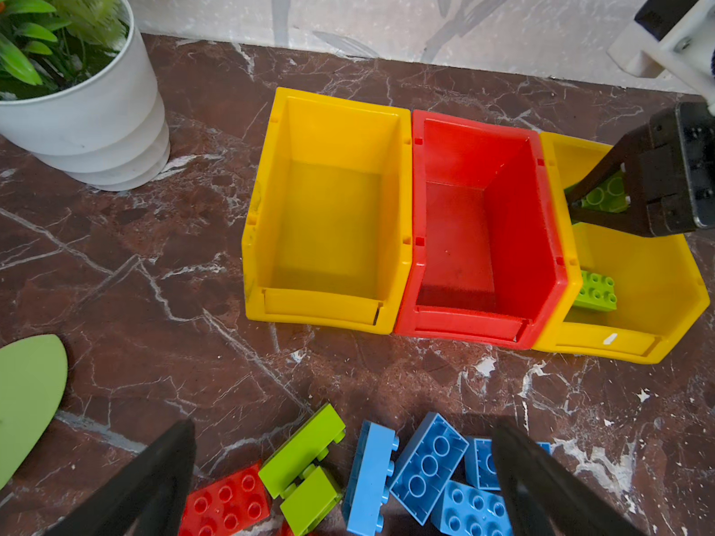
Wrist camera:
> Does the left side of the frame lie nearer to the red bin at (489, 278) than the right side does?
No
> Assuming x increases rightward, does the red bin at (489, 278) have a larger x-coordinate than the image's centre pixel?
Yes
